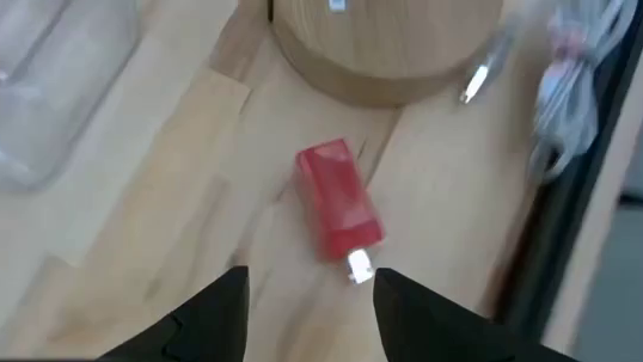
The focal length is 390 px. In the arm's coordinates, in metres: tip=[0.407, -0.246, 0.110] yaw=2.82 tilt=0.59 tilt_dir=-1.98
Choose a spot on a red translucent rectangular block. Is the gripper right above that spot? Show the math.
Red translucent rectangular block: at (343, 219)
Where the gripper would land: (283, 295)
Error right in the image ≈ 0.027 m
Error up in the image ≈ 0.035 m
Image right, in the arm's axes = (cos(yaw), sin(yaw)) = (cos(2.82), sin(2.82)) = (-0.949, 0.316)
Image up, in the arm's axes = (-sin(yaw), cos(yaw)) = (-0.316, -0.949)
Move = error right × image right + error up × image up = 0.027 × (-0.949, 0.316) + 0.035 × (-0.316, -0.949) = (-0.037, -0.025) m
New position = tip + move = (0.407, -0.246) + (-0.037, -0.025) = (0.370, -0.271) m
Distance to move = √((-0.037)² + (-0.025)²) = 0.045 m
Lined up (within 0.02 m)? 0.045 ≥ 0.02, so no
